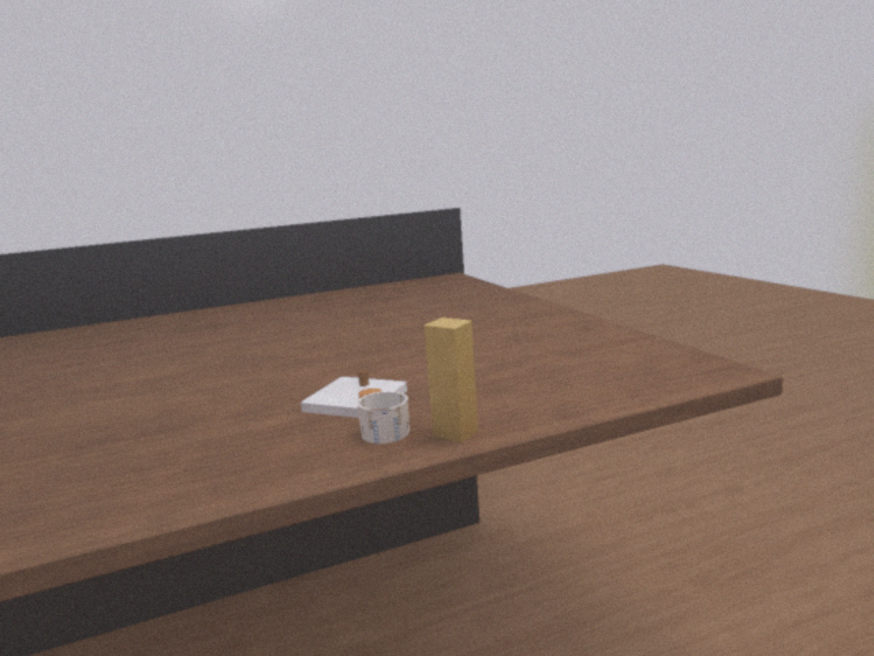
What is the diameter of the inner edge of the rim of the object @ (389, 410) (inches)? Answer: 2.4in.
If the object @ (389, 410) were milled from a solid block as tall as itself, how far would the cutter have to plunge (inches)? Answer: 1.7in.
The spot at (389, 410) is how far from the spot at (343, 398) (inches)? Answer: 6.0in.
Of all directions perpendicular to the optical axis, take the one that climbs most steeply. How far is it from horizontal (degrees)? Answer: 75°.
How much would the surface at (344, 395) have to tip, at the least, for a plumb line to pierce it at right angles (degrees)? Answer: 0°.
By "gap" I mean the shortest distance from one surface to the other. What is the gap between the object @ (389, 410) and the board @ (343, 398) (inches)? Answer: 0.9in.
